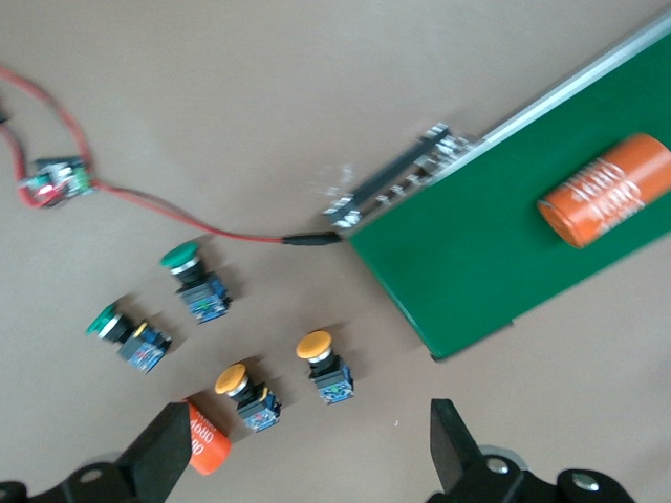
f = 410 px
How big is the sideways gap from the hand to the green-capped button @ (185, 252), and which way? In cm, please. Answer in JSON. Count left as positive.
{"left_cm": 13.8}
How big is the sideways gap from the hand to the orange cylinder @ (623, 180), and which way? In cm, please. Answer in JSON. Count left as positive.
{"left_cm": -21.7}
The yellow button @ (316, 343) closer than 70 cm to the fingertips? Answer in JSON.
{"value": true}
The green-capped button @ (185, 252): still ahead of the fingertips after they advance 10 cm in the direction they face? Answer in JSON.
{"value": true}
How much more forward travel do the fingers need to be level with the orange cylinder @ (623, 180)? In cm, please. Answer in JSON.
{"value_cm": 13.9}
